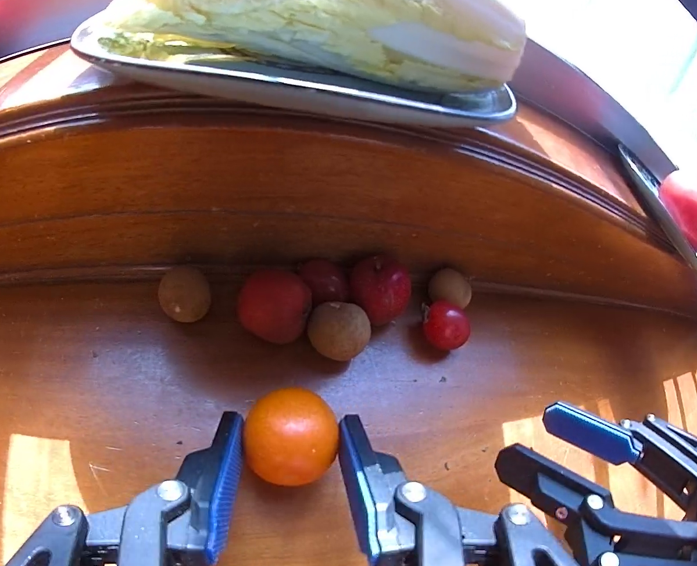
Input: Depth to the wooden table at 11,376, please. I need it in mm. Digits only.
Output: 106
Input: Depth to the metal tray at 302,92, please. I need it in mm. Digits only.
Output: 65
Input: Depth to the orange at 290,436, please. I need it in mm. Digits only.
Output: 101
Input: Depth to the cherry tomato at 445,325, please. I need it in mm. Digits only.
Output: 172
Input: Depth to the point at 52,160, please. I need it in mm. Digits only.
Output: 93
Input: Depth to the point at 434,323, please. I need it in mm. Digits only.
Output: 173
